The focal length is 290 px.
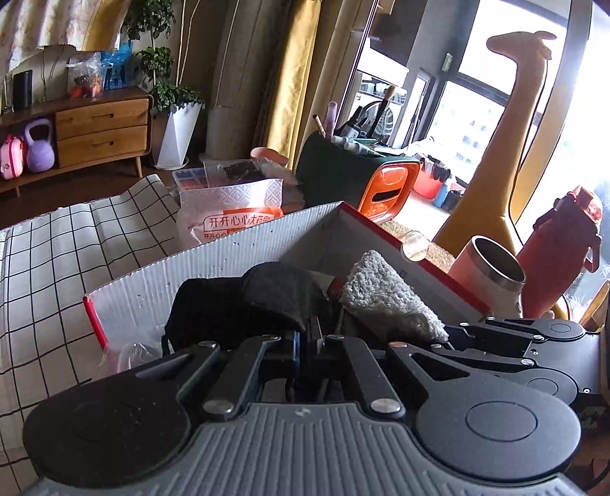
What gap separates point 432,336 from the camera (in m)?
0.169

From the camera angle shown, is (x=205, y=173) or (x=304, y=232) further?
(x=205, y=173)

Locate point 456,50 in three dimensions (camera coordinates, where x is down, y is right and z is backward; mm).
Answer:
(-1947, 1489, -1920)

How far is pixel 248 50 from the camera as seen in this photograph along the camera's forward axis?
1231 millimetres

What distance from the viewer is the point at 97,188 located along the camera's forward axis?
1.195 metres

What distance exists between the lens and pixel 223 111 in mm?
1458

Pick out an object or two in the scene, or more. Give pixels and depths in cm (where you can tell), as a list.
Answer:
- red bottle [561, 248]
- black cap [267, 298]
- checked cloth [57, 248]: 28.3 cm

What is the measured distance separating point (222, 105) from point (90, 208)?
133.5 cm

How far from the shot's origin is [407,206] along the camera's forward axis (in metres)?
2.141

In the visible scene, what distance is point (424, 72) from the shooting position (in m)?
1.979

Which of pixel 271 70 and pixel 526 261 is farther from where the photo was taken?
pixel 271 70

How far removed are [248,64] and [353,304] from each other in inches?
61.33

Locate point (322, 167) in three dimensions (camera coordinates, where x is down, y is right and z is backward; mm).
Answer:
(-134, 32, -431)

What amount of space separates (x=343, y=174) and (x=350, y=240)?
128mm

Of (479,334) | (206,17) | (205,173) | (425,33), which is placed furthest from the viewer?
(425,33)

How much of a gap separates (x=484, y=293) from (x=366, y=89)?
68.67 inches

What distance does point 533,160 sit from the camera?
2.655ft

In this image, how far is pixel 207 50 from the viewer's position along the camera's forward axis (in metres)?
1.290
